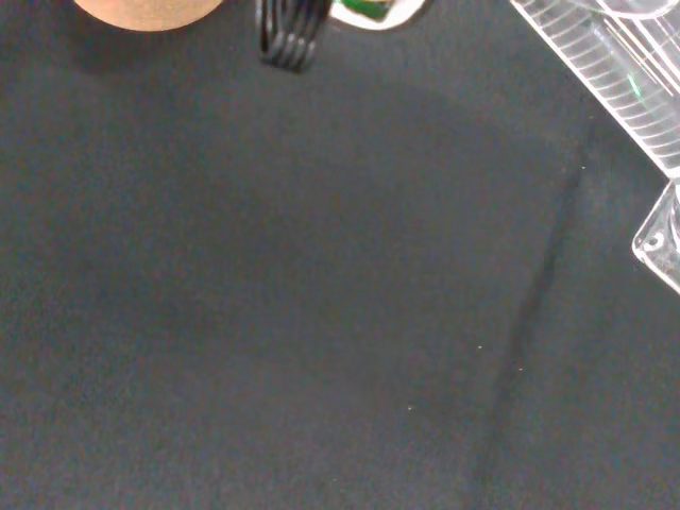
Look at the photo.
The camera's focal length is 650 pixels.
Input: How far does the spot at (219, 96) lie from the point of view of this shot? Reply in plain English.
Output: The spot at (219, 96) has a depth from the camera of 26.5 centimeters.
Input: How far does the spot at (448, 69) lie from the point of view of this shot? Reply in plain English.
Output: The spot at (448, 69) has a depth from the camera of 27.8 centimeters.
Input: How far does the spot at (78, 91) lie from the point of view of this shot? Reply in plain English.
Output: The spot at (78, 91) has a depth from the camera of 25.9 centimeters.
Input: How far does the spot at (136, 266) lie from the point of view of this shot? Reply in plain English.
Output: The spot at (136, 266) has a depth from the camera of 25.0 centimeters.
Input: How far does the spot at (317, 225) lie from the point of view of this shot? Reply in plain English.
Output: The spot at (317, 225) has a depth from the camera of 26.1 centimeters.
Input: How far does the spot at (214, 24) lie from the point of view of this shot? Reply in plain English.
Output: The spot at (214, 24) has a depth from the camera of 27.0 centimeters.
